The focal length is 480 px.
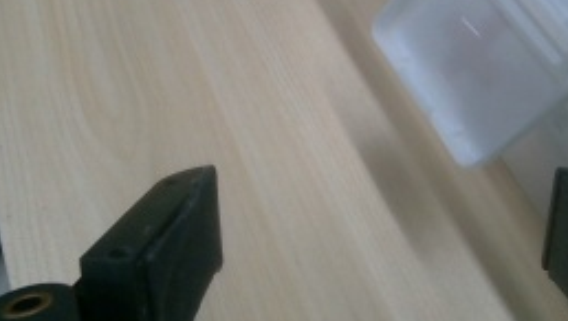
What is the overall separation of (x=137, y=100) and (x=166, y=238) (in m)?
0.178

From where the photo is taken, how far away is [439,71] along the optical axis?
0.161 meters

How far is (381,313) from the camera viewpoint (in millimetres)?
188

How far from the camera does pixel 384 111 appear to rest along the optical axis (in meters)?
0.222

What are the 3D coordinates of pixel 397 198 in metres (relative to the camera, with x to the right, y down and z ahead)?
(0.050, 0.017, 0.205)

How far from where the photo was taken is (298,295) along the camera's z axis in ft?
0.639

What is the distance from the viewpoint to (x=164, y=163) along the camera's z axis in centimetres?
22.5

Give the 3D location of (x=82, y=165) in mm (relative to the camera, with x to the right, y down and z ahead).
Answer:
(-91, 2, 229)

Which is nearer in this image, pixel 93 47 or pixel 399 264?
pixel 399 264

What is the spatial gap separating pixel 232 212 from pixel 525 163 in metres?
0.127

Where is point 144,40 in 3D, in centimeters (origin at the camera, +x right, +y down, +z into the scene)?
(-7.0, -6.2, 25.4)

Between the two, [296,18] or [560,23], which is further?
[296,18]

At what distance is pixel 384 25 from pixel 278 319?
0.122 meters

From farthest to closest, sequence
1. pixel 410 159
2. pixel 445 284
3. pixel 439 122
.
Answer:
pixel 410 159
pixel 445 284
pixel 439 122

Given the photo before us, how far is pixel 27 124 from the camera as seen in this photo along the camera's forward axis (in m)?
0.242

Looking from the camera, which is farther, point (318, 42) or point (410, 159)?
point (318, 42)

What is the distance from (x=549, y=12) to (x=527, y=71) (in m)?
0.020

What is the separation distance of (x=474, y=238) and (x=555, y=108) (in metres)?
0.079

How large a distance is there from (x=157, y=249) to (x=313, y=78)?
0.173 metres

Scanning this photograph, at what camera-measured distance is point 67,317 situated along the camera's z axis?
0.066 meters

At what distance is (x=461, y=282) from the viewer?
0.188m

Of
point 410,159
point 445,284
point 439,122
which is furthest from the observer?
point 410,159

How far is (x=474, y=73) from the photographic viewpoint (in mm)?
151
